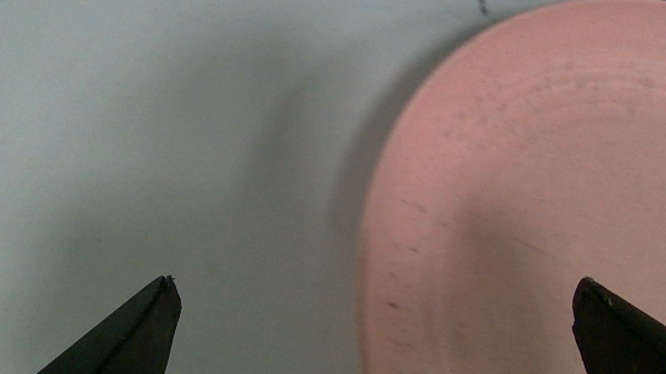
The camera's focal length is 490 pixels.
<question>What is the depth value of the pink plate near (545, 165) in centimetres? Roughly is fine. Spell it out.</question>
<answer>Eighteen centimetres.</answer>
<question>how far left-right is the pink plate relative to the hand
[centimetres] Roughly is fine. Spell it out.</question>
<answer>Right: seven centimetres.</answer>
